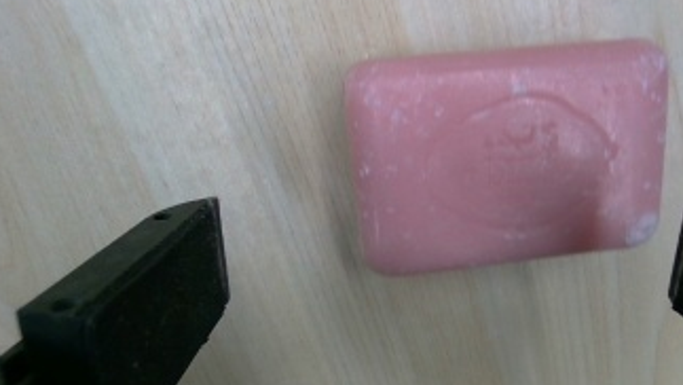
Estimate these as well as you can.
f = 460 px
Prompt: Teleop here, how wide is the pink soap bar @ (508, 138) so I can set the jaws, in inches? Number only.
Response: 2

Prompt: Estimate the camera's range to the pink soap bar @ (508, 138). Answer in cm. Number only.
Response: 10

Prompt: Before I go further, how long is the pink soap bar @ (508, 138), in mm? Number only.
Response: 73

